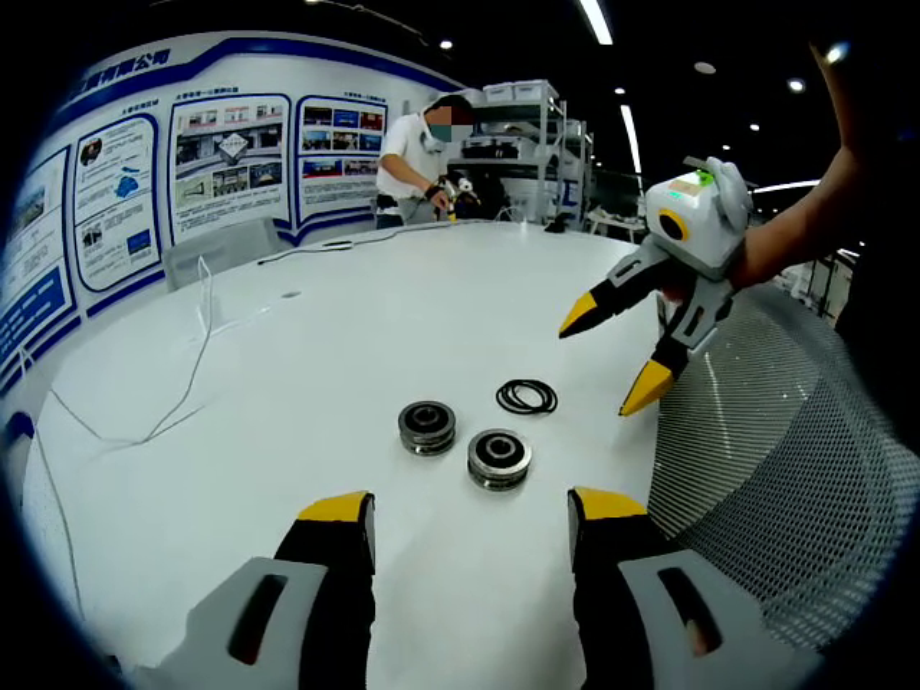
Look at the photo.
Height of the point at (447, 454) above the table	0.0 cm.
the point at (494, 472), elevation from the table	1.8 cm.
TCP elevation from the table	6.0 cm.
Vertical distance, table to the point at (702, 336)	9.9 cm.
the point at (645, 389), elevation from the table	5.4 cm.
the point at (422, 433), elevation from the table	1.9 cm.
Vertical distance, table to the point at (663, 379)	6.5 cm.
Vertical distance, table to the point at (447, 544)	0.0 cm.
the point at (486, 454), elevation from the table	2.0 cm.
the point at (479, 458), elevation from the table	1.9 cm.
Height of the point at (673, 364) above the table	7.5 cm.
